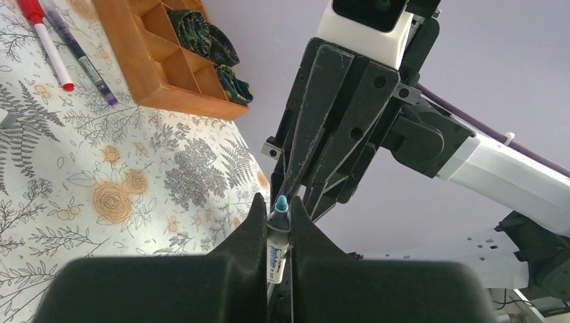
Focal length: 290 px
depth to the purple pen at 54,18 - 12 inches
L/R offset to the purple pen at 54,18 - 10 inches to the left
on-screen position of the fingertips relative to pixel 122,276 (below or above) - above
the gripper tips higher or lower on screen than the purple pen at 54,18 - lower
